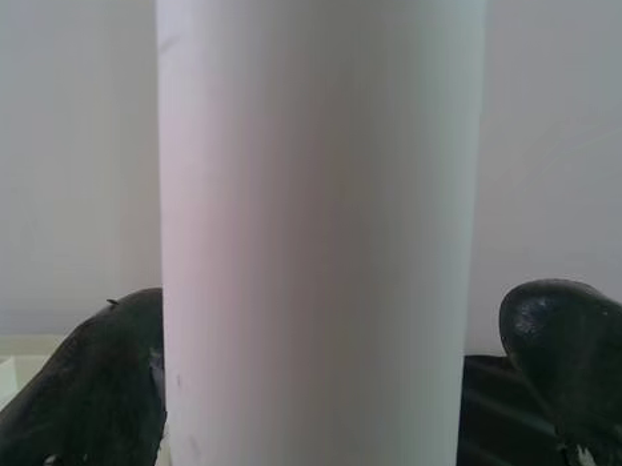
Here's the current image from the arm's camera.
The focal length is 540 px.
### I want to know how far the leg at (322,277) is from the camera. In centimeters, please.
I'd say 5.8 centimeters.

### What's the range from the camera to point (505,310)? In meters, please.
It's roughly 0.095 meters from the lens.

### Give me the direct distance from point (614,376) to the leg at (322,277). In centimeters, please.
approx 4.4 centimeters

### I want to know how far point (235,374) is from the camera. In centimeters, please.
Somewhere near 6.0 centimeters.

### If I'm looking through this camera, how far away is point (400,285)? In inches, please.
Estimated at 2.4 inches.

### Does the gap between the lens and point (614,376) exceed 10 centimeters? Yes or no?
No

